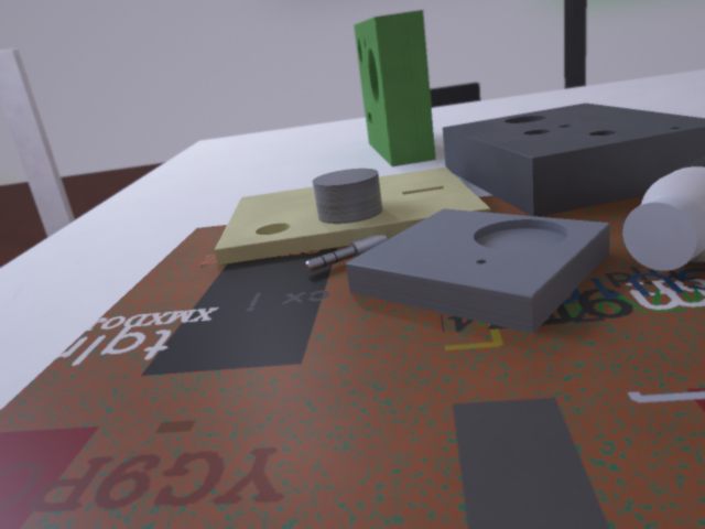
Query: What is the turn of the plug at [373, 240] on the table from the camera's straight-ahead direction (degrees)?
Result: 61 deg.
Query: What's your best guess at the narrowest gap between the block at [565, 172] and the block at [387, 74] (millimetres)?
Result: 55 mm.
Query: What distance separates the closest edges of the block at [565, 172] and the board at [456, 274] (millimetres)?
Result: 42 mm.
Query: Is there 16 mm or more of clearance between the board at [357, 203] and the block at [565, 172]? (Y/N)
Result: N.
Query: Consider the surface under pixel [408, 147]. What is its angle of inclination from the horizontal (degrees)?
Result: 90 deg.
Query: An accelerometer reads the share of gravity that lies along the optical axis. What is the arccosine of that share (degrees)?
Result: 69 deg.
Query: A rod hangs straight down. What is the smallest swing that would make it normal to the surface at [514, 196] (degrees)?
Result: 90 deg.
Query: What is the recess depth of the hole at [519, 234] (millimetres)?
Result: 5 mm.
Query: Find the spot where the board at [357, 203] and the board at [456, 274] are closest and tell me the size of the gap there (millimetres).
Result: 6 mm.
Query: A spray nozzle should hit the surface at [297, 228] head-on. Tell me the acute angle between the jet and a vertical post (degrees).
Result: 0 deg.
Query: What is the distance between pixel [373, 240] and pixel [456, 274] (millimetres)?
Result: 87 mm.
